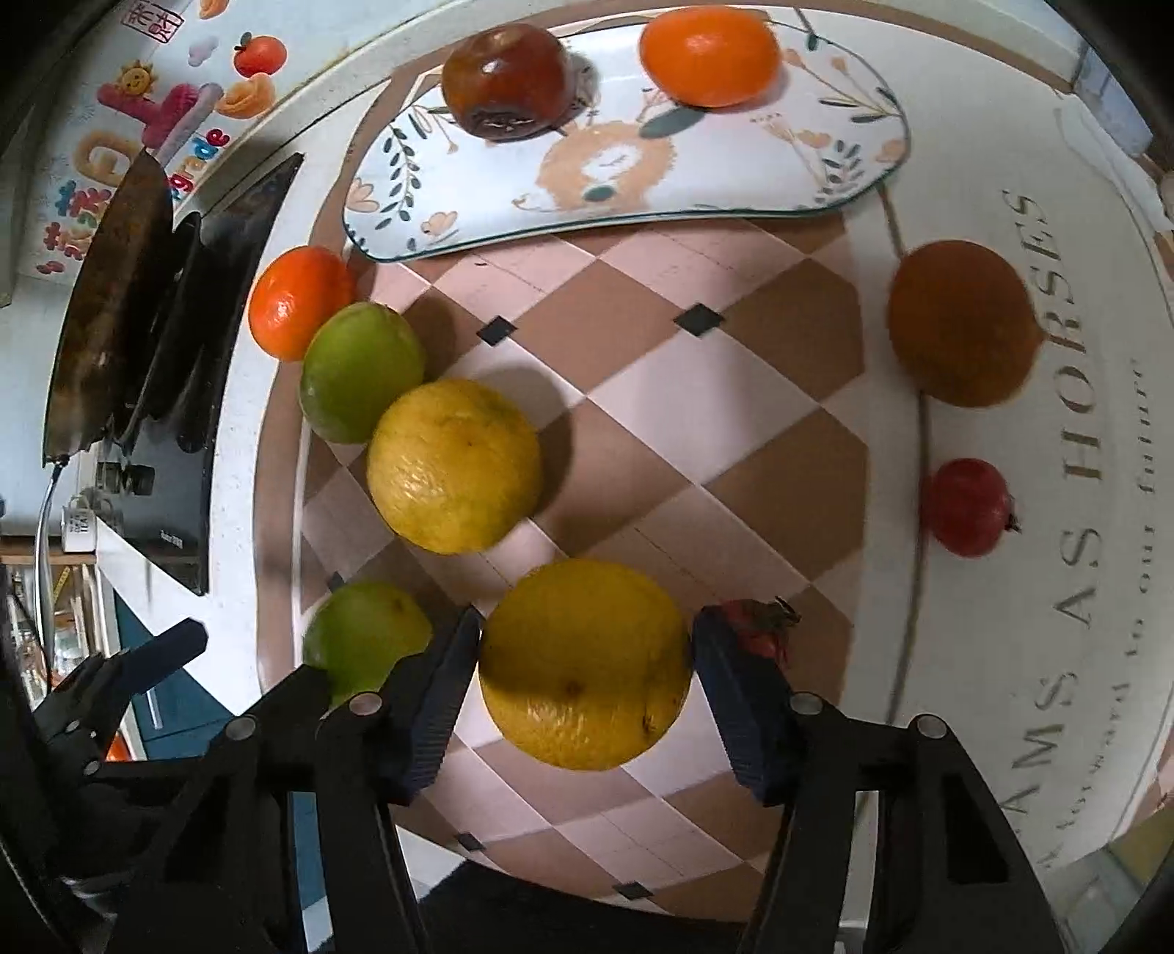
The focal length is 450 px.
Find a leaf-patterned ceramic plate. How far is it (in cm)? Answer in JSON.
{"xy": [430, 190], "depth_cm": 19.2}
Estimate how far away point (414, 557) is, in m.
0.188
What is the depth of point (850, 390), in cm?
13.5
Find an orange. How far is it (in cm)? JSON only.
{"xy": [307, 282], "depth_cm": 17.6}
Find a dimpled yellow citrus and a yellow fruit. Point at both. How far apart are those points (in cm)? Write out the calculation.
Dimpled yellow citrus: at (454, 465), depth ~ 12.8 cm
Yellow fruit: at (585, 650), depth ~ 10.0 cm
Offset in the image plane ~ 5.8 cm
Depth offset = 12.8 - 10.0 = 2.8 cm
Distance = sqrt(offset in the image plane**2 + depth offset**2) = sqrt(5.8**2 + 2.8**2) = 6.4 cm
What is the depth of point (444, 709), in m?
0.085
